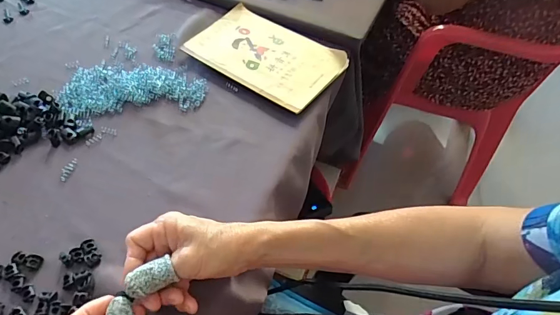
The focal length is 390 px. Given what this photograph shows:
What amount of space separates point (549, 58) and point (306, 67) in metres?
0.444

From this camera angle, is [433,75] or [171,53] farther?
[433,75]

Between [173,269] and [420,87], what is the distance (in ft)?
2.301

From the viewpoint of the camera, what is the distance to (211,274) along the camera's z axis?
33.3cm

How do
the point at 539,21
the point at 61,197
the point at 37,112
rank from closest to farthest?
the point at 61,197 → the point at 37,112 → the point at 539,21

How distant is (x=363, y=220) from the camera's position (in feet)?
1.230

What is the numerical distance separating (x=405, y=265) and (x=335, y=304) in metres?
0.238

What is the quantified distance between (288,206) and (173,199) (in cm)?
13.5

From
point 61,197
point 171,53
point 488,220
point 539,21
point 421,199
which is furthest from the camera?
point 421,199

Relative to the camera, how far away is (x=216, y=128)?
0.501m

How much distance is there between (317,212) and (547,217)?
20.95 inches

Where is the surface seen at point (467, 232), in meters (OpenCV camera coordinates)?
(0.164, 0.066, 0.367)

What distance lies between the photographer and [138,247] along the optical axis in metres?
0.332

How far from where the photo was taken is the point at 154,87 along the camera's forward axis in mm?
519

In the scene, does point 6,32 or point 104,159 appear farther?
point 6,32

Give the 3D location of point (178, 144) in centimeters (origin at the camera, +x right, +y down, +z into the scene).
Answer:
(-12.7, -1.7, 47.5)

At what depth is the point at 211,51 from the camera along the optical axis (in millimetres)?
576

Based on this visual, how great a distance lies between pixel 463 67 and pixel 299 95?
0.412m

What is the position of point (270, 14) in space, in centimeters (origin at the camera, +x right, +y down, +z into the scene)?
(-1.7, -23.3, 63.6)

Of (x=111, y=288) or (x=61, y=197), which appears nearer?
(x=111, y=288)

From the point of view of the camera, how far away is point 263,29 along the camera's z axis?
61.5 centimetres

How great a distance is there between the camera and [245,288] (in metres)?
0.415

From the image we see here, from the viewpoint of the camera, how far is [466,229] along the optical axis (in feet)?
1.210
